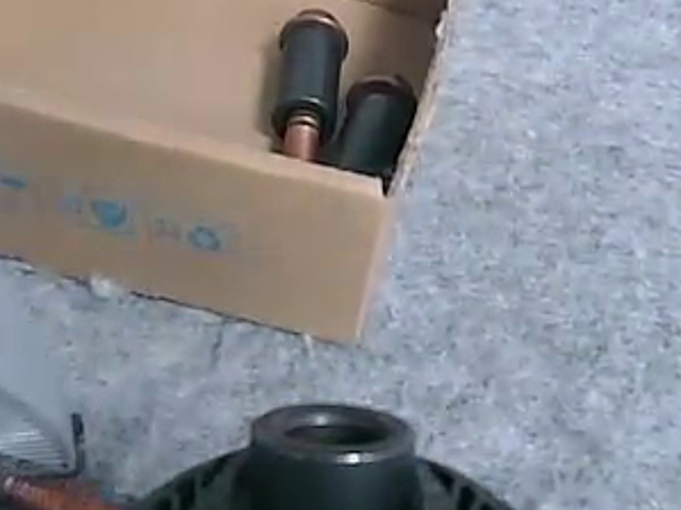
I need to know which of the box at <151, 208> and point <575, 240> is farther from the camera. Answer in a sentence. Of the box at <151, 208> and point <575, 240>, the one sitting further away is point <575, 240>.
I need to know which of point <511, 194> and point <201, 354> is farther from the camera. Answer in a sentence. Of point <511, 194> and point <201, 354>, the one sitting further away is point <511, 194>.
I need to know which of point <253, 135> and point <572, 399> is farther from the camera. Answer in a sentence. Of point <253, 135> and point <572, 399>, the one sitting further away is point <253, 135>.
I need to know which of point <169, 429> and point <26, 62> is farther from the camera. Answer in a sentence. Of point <169, 429> and point <26, 62>, the one sitting further away is point <26, 62>.
